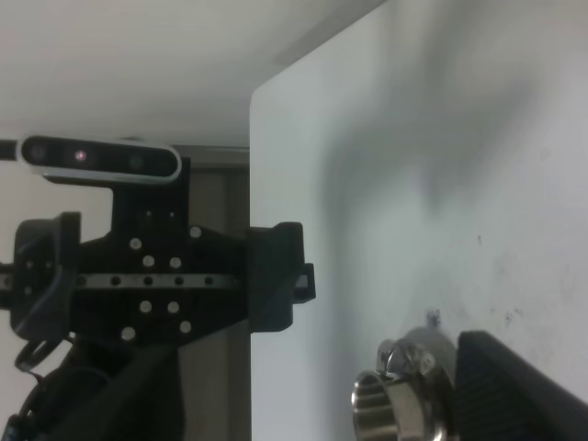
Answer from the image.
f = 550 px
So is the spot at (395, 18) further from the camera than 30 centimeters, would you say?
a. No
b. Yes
b.
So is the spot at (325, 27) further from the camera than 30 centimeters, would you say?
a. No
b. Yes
b.
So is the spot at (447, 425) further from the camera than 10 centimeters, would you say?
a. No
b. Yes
b.
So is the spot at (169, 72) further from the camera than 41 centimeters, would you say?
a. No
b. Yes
b.
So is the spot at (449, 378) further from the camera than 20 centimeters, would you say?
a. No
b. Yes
b.
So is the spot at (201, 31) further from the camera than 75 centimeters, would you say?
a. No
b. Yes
a.
